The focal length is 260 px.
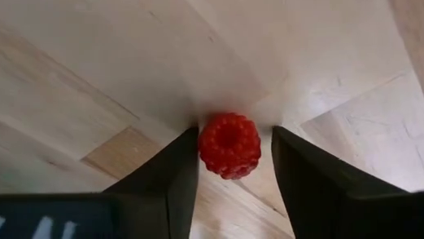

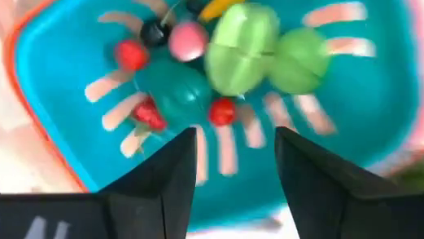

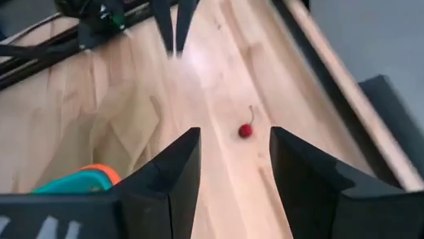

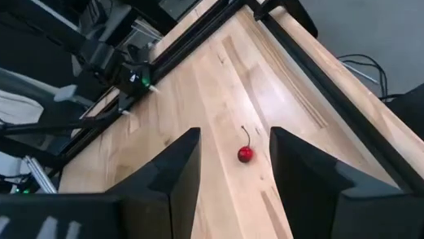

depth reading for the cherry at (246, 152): 0.386 m.
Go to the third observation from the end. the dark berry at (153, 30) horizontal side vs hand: Left.
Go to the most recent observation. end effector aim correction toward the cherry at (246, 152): Right by 0.036 m / down by 0.162 m.
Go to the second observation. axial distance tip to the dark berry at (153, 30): 0.120 m.
